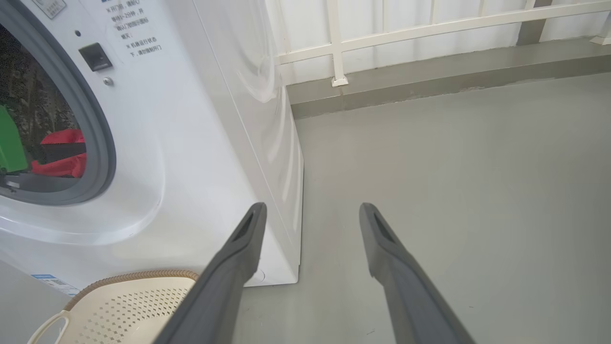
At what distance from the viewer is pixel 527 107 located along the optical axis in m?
0.792

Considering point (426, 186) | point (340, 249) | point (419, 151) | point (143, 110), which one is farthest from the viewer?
point (419, 151)

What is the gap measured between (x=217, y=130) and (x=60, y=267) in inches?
19.81

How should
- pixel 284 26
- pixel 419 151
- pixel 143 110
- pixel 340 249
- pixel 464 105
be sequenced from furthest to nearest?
pixel 284 26 → pixel 464 105 → pixel 419 151 → pixel 340 249 → pixel 143 110

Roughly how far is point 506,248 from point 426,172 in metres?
0.273

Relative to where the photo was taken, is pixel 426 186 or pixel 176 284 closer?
pixel 176 284

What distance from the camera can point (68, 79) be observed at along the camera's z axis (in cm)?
22.0

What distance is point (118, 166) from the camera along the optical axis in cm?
29.9

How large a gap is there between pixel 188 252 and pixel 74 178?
8.65 inches

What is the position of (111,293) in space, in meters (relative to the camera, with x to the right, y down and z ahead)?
(-0.375, 0.197, 0.445)

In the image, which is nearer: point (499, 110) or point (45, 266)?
point (45, 266)

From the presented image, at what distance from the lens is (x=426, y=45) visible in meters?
1.089

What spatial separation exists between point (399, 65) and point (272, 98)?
940 mm

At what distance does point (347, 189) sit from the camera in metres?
0.685

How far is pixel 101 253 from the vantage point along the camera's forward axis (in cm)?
40.7

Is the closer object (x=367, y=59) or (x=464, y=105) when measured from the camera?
(x=464, y=105)

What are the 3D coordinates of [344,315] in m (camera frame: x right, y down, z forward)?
(0.076, 0.234, 0.443)

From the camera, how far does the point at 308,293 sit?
48.9cm

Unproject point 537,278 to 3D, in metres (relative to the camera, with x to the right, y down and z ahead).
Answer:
(0.432, 0.161, 0.413)

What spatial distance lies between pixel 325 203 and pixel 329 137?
349 millimetres

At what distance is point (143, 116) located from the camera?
0.809 ft

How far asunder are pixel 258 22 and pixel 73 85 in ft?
1.090

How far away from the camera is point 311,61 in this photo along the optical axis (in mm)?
1117
